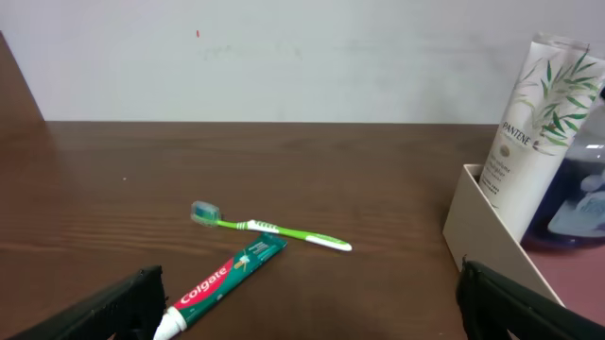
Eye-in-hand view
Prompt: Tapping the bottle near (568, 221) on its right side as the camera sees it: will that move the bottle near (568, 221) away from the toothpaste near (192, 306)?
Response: no

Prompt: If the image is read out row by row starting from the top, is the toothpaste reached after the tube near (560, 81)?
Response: yes

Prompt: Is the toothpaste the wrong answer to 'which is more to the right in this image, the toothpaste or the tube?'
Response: yes

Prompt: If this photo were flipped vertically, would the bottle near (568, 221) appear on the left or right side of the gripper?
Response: right

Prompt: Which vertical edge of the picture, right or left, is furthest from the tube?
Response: left

